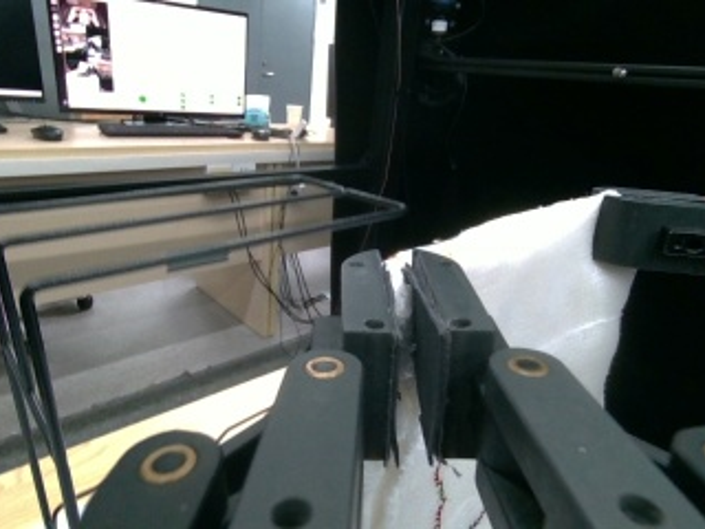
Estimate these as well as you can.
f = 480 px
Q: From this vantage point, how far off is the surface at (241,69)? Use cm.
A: 170.5 centimeters
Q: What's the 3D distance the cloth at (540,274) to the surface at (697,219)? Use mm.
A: 53 millimeters
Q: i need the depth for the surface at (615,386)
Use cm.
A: 118.4 centimeters
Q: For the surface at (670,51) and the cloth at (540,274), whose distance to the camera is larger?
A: the surface at (670,51)
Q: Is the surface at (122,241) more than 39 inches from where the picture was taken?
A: yes
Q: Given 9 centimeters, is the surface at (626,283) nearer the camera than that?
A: no
